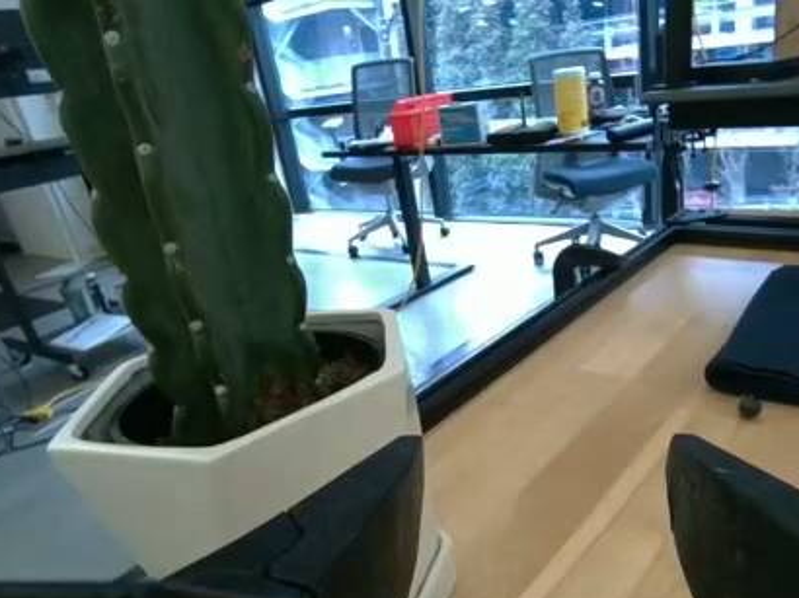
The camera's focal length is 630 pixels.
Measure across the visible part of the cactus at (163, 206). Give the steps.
Actual size ≈ 6.4 cm
Endpoints: (96, 229), (273, 170)
Size in the image = √((273 - 96)² + (229 - 170)²) = 187 px
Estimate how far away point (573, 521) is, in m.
0.361
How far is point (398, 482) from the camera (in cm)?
8.6
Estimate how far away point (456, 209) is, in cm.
389.9
